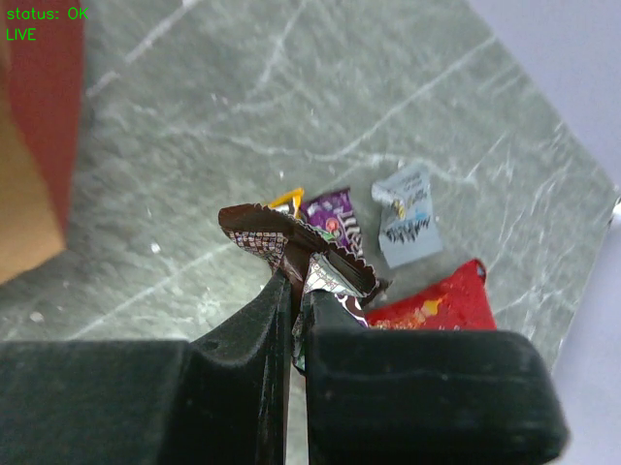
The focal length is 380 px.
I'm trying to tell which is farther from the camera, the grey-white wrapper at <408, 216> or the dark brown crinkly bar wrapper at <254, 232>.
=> The grey-white wrapper
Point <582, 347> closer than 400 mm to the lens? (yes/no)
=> No
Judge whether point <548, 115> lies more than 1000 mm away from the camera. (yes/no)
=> No
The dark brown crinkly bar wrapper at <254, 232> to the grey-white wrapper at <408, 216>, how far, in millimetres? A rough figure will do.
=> Roughly 289 mm
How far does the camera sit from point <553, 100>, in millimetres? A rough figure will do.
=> Roughly 543 mm
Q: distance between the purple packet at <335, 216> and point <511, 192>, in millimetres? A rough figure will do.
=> Roughly 277 mm
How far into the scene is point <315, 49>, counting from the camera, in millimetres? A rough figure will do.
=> Roughly 393 mm
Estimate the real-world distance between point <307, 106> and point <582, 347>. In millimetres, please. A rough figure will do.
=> Roughly 502 mm
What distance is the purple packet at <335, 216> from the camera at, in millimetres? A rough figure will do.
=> Roughly 356 mm
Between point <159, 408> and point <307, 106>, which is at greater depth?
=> Point <307, 106>
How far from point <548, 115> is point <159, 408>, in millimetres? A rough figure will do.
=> Roughly 641 mm
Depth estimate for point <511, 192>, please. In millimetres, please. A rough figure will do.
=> Roughly 495 mm
